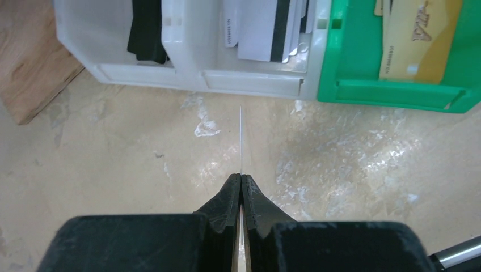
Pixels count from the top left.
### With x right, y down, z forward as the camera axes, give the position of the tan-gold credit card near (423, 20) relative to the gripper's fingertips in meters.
0.159, -0.132, 0.066

